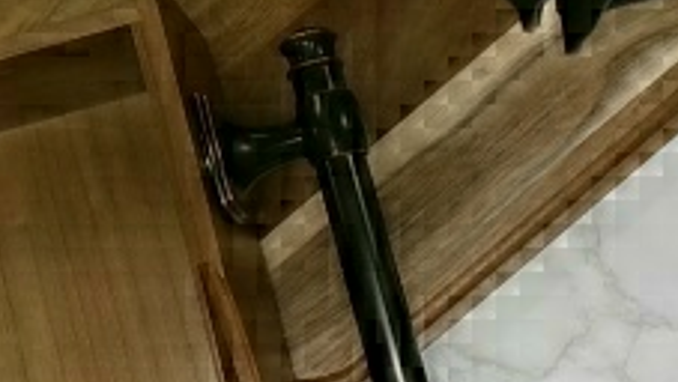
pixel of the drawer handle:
column 365, row 273
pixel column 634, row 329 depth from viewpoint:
43.3 cm
